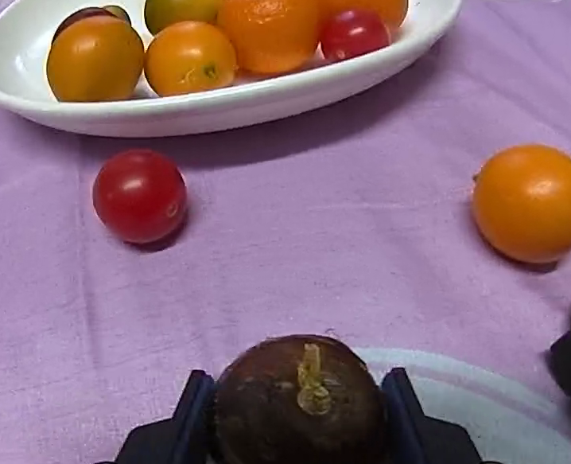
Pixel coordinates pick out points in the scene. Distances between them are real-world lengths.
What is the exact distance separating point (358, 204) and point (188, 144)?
7.2 cm

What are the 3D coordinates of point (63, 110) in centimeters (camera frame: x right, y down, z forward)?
(-7.6, -4.3, 15.3)

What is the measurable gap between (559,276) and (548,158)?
3.9cm

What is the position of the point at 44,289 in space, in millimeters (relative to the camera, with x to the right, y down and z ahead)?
(-80, 18, 147)

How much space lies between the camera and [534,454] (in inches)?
4.18

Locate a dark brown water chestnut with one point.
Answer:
(301, 431)

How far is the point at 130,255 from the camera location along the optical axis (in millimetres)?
154

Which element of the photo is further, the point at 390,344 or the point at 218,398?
the point at 390,344

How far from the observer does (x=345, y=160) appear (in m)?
0.179

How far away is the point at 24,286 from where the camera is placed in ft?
0.486

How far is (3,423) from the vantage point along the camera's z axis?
0.386 ft

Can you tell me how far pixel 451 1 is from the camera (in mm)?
199

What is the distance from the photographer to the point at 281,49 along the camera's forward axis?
0.614 ft

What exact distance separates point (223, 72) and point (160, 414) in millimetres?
120

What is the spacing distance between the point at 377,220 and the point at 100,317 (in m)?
0.093

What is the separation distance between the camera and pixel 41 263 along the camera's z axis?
15.4 centimetres

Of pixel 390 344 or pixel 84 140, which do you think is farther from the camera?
pixel 84 140

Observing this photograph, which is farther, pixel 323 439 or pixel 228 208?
pixel 228 208
